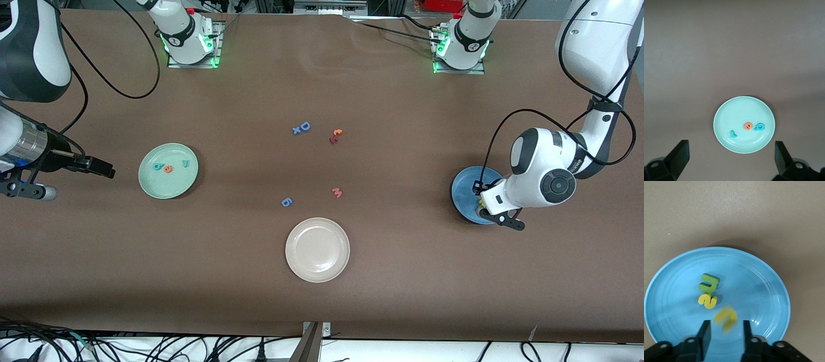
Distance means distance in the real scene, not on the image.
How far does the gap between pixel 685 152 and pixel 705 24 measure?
392 mm

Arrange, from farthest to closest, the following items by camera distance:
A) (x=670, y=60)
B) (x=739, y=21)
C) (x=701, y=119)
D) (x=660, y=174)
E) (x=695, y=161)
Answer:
1. (x=695, y=161)
2. (x=701, y=119)
3. (x=670, y=60)
4. (x=739, y=21)
5. (x=660, y=174)

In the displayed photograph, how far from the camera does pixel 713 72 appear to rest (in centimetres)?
46.4

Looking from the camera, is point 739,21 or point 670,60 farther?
point 670,60

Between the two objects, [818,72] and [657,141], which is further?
[657,141]

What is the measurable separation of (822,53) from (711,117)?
1.327ft

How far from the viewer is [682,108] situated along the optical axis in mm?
495

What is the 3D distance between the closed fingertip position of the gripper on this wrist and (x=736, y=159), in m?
0.401

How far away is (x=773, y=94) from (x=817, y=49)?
0.188 m

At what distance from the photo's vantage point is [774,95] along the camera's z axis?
0.463m

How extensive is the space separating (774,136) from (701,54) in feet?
1.185

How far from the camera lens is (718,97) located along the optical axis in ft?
1.571

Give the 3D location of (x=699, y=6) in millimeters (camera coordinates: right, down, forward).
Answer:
(-102, -244, 430)

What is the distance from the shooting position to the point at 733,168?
0.528m

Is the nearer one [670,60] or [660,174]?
[660,174]

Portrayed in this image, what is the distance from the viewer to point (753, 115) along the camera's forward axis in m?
0.477

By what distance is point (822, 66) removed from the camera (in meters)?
0.434

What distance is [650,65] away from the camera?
0.475 m

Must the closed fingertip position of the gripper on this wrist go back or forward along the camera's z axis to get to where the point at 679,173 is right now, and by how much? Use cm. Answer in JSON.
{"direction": "back", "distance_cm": 3.4}

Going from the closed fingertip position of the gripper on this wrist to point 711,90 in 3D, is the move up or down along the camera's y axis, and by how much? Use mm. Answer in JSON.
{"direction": "up", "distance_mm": 61}

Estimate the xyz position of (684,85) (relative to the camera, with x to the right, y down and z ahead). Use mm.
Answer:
(-160, -18, 479)

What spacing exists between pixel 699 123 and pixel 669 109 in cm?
10.9

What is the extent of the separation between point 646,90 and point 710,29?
0.288m

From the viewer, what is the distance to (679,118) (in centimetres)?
50.4

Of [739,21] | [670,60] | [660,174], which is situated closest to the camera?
[660,174]

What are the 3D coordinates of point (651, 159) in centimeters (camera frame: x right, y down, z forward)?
(-30.1, 25.1, 54.4)

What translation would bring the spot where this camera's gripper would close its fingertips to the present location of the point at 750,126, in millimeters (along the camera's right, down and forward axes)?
(53, 58, 317)
